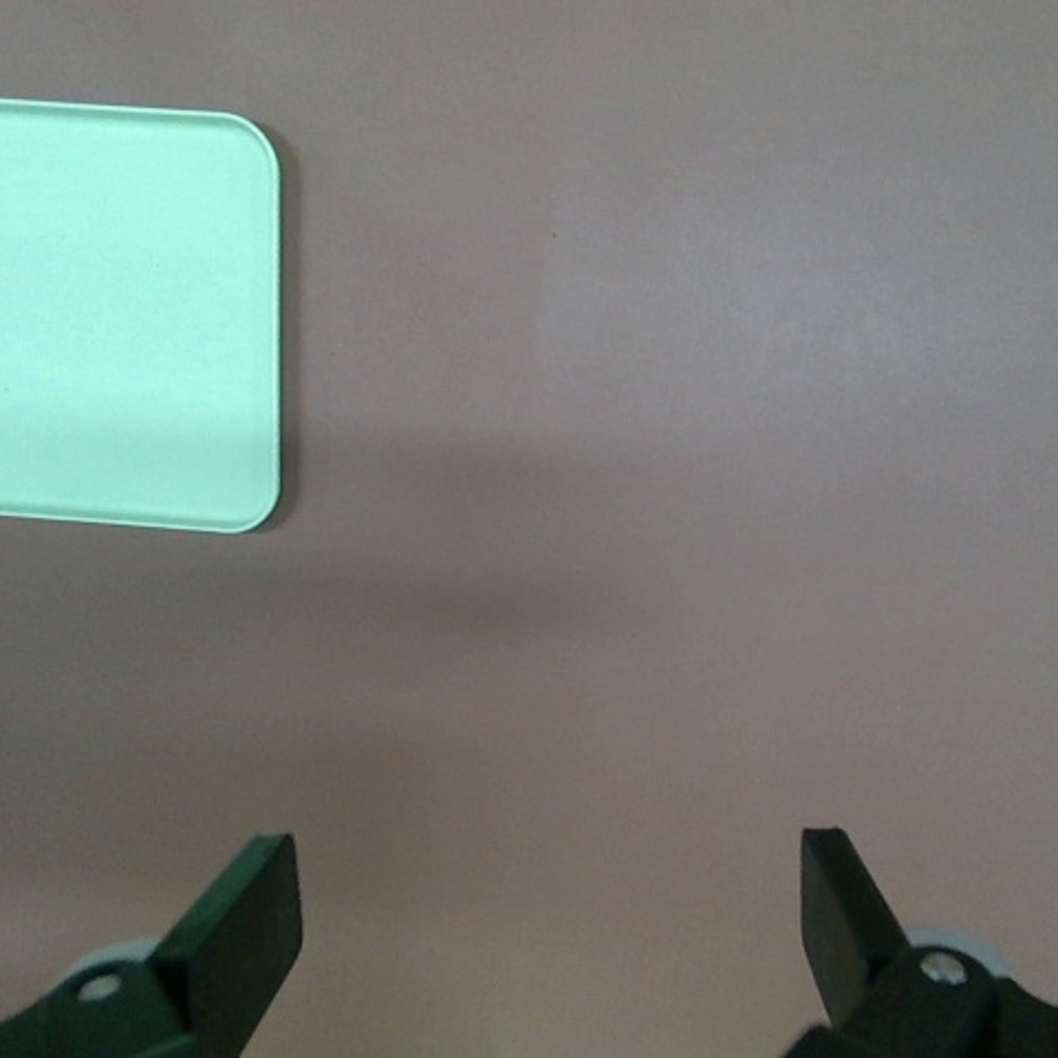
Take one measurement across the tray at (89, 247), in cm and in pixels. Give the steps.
True size ~ 26.6 cm
Opposite edges: (88, 106), (88, 519)
Size in the image = 519 - 106 = 413 px
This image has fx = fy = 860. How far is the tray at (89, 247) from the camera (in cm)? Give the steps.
Distance = focal length * true size / size in the image = 860 * 26.6 / 413 = 55.4 cm
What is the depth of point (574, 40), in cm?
51.6
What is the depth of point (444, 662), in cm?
59.4
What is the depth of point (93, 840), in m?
0.63
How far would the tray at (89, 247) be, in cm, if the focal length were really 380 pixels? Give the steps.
Distance = focal length * true size / size in the image = 380 * 26.6 / 413 = 24.5 cm
